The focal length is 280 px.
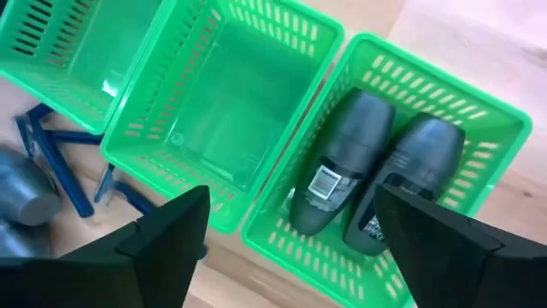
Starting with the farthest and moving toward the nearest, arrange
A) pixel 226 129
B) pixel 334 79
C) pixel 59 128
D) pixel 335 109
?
pixel 59 128 > pixel 226 129 > pixel 335 109 > pixel 334 79

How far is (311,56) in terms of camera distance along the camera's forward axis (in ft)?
0.719

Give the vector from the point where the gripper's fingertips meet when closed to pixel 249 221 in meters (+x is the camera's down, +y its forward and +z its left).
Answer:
(0.025, 0.069, 0.026)

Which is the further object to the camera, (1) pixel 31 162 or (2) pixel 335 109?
(1) pixel 31 162

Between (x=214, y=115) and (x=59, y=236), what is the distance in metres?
0.197

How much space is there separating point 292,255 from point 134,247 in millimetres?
142

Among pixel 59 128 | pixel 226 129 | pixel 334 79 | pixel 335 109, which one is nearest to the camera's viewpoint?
pixel 334 79

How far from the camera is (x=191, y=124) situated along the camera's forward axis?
24.0cm

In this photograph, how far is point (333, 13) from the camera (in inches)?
8.70

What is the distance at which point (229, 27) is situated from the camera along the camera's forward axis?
0.231 metres

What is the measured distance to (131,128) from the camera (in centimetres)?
20.4

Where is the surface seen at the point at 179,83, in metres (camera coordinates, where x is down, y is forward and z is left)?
(-0.057, 0.224, 0.076)

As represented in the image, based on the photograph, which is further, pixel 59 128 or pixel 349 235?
pixel 59 128

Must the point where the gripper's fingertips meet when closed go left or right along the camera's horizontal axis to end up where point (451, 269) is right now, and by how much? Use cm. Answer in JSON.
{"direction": "right", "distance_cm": 3.4}

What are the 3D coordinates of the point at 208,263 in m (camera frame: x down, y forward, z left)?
(0.097, 0.245, 0.058)

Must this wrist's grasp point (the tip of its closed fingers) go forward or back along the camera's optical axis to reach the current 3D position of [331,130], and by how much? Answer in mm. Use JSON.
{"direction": "forward", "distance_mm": 78}

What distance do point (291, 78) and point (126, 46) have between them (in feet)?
0.495

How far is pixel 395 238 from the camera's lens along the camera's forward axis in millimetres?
93

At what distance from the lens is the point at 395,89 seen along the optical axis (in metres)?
0.189

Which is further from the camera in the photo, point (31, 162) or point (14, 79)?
point (31, 162)

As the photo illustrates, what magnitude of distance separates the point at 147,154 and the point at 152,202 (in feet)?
0.186

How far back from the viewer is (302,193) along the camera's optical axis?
0.204 metres

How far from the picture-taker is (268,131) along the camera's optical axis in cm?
23.0

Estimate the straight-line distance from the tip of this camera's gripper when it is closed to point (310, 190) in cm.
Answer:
9.0

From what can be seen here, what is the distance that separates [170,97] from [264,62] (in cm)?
8.2

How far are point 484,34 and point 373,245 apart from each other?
0.177 metres

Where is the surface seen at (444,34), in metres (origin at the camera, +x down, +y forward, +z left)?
(-0.090, 0.209, -0.130)
